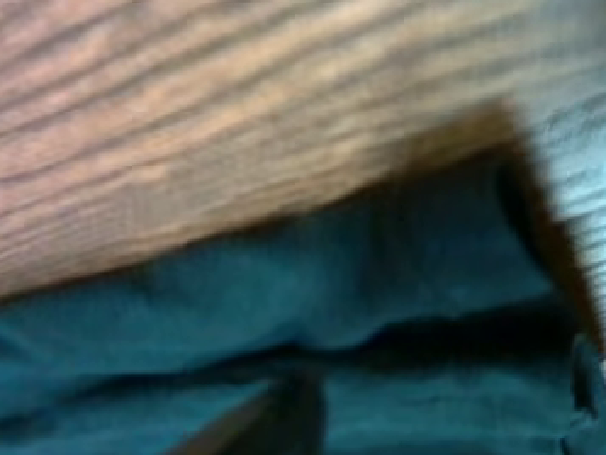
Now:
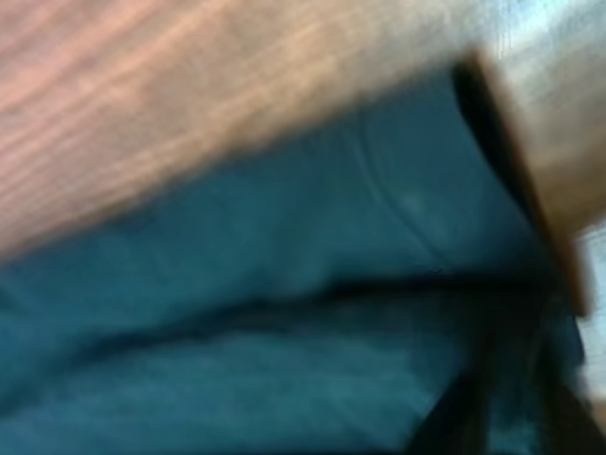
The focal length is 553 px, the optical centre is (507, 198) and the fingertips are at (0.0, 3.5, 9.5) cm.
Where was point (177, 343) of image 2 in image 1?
[204, 387]
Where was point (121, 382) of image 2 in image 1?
[142, 417]
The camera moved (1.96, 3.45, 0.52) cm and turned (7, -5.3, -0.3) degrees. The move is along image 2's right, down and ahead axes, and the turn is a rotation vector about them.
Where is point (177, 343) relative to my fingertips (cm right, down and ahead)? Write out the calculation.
In image 1: (204, 387)
Lens distortion: small
Without the rotation = (204, 387) rotated by (-7, 5.3, 0.3) degrees = (253, 454)
Parallax in y = 454 - 343 = 111 px
Pixels from centre = 454 - 198 = 256 px
Depth = (focal length * move down - pixels from centre * move ahead) / parallax = (553 * 3.45 - 256 * 0.52) / 111 = (1907.85 - 133.12) / 111 = 1774.73 / 111 = 16.0 cm
Right of the camera ~ -9.7 cm
Down from the camera ~ 4.3 cm
Offset = (right, down, depth) - fingertips = (-9.7, 4.3, 16.0) - (0.0, 3.5, 9.5) = (-9.7, 0.8, 6.5) cm
Would closing now pinch that exact spot? no
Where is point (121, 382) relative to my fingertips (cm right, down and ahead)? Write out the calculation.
In image 1: (142, 417)
Lens distortion: small
Without the rotation = (142, 417) rotated by (-7, 5.3, 0.3) degrees = (192, 483)
Parallax in y = 483 - 382 = 101 px
Pixels from centre = 483 - 198 = 285 px
Depth = (focal length * move down - pixels from centre * move ahead) / parallax = (553 * 3.45 - 285 * 0.52) / 101 = (1907.85 - 148.2) / 101 = 1759.65 / 101 = 17.4 cm
Right of the camera ~ -12.3 cm
Down from the camera ~ 5.9 cm
Offset = (right, down, depth) - fingertips = (-12.3, 5.9, 17.4) - (0.0, 3.5, 9.5) = (-12.3, 2.4, 7.9) cm
Would closing now pinch that exact spot? no
